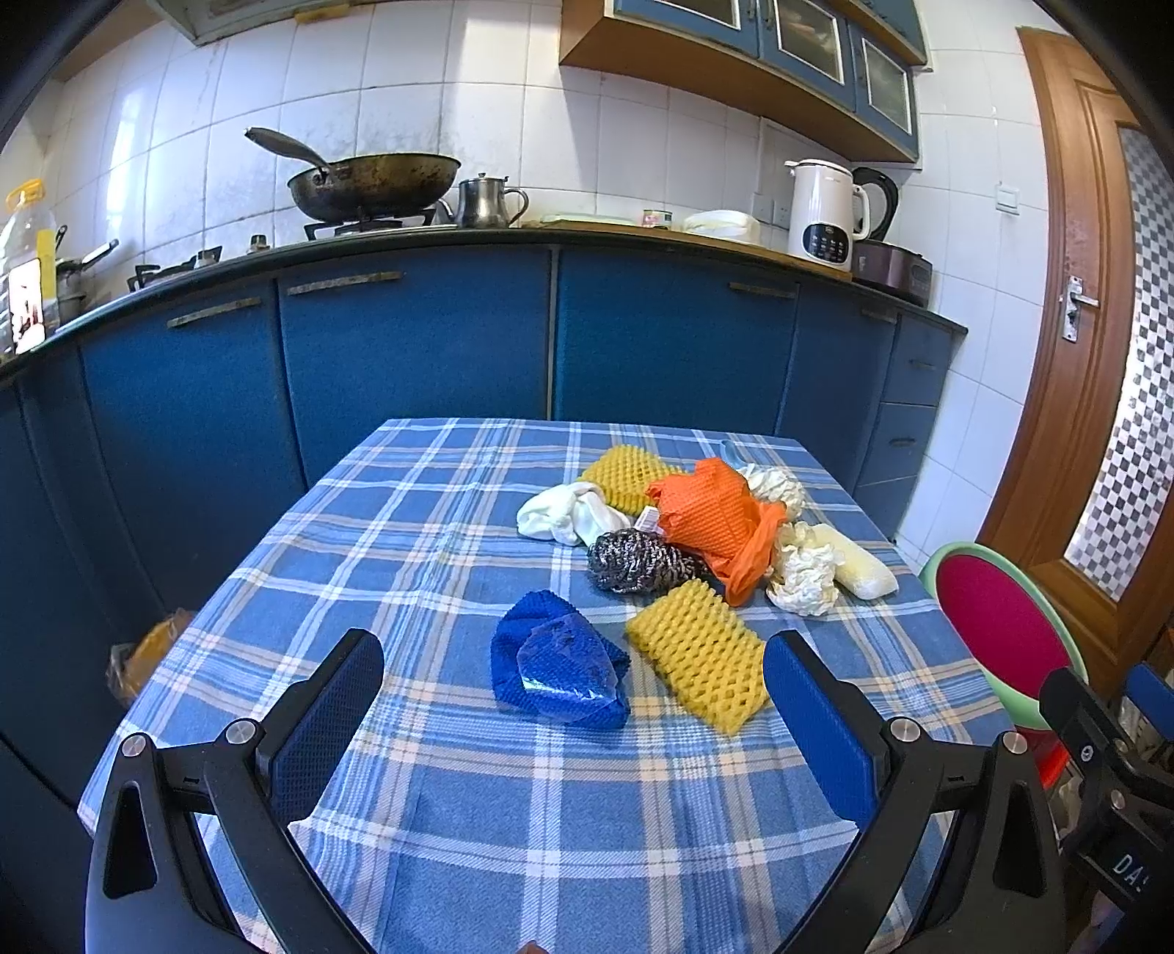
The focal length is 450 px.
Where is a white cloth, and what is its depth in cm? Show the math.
Location: (569, 514)
Edge pixels: (528, 536), (603, 500)
Size in pixels = sqrt((603 - 528)**2 + (536 - 500)**2) = 83 px
Real size ~ 6.2 cm
Distance from the camera = focal length * real size / size in pixels = 450 * 6.2 / 83 = 33.6 cm
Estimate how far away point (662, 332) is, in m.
0.661
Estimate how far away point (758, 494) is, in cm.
34.9
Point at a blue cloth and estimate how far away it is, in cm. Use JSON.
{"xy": [577, 707], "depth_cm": 18.3}
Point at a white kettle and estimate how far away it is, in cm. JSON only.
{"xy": [821, 236], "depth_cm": 79.5}
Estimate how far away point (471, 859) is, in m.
0.134
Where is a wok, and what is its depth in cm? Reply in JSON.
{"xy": [389, 183], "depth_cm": 54.5}
